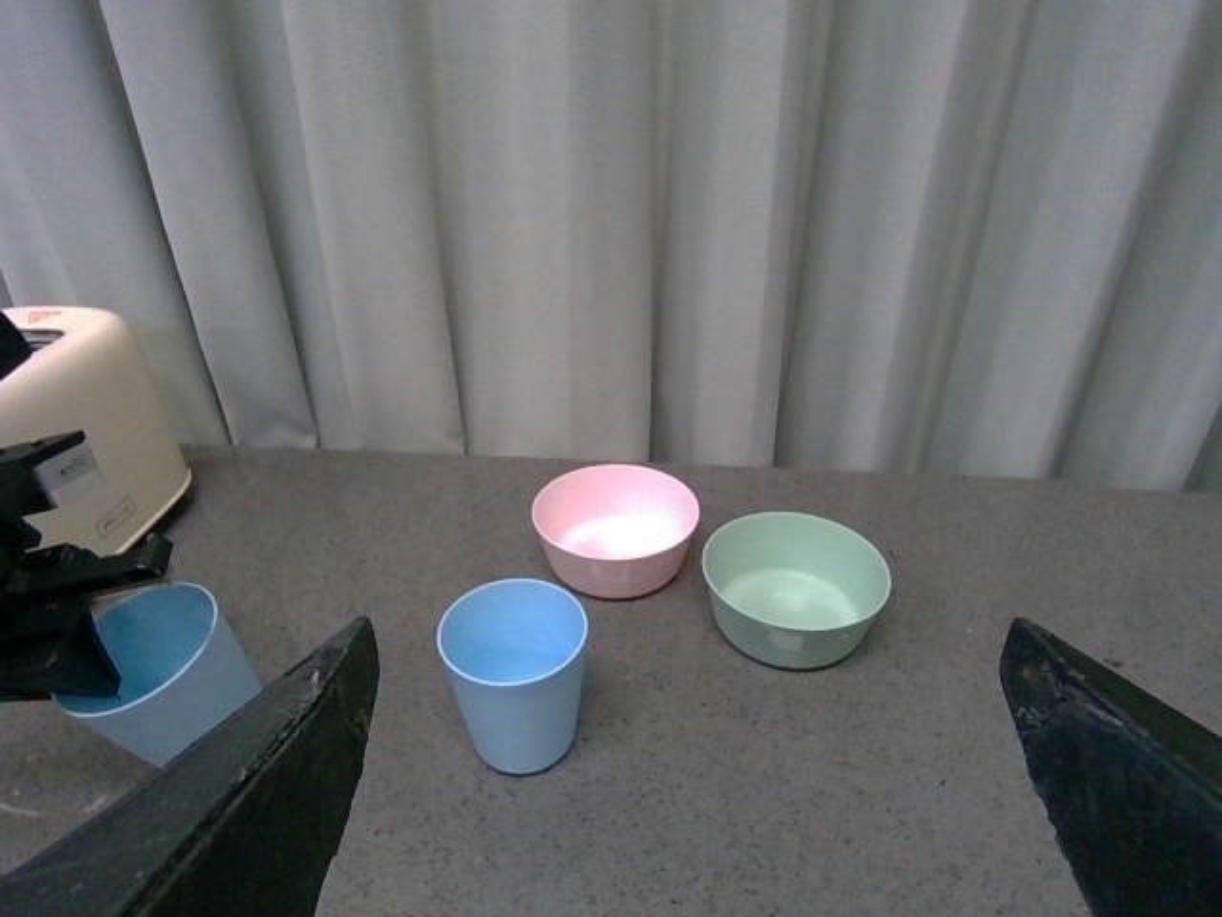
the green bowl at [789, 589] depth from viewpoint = 54.0cm
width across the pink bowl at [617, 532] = 11.5cm
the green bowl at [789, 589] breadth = 11.6cm
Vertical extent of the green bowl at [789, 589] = 4.7cm
